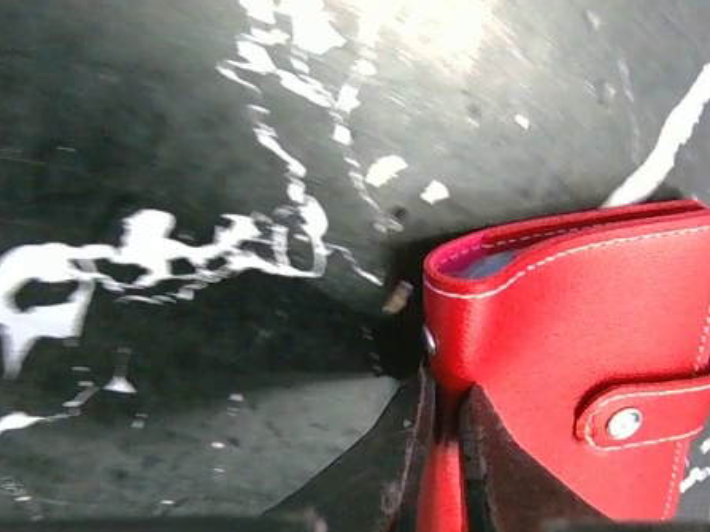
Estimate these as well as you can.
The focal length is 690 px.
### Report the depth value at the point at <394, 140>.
About 0.130 m

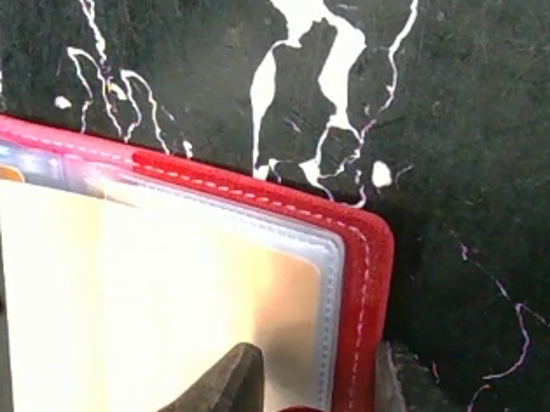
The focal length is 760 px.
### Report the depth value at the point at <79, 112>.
About 0.166 m

